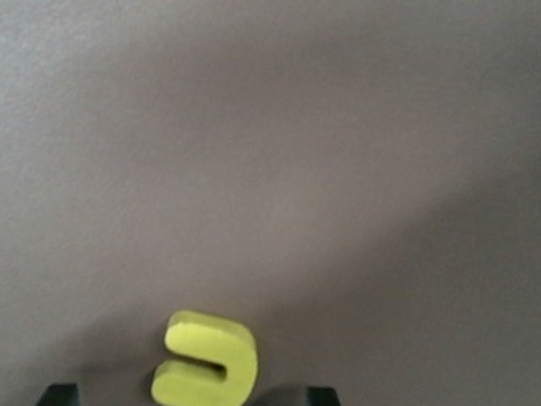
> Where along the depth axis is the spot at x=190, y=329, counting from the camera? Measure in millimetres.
149
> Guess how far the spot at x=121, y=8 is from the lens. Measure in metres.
0.139
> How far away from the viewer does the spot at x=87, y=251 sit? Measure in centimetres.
15.2
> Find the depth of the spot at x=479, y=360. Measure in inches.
6.5
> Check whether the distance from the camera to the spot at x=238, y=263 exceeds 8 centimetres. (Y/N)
Y.
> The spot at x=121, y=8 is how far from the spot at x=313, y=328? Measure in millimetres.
91
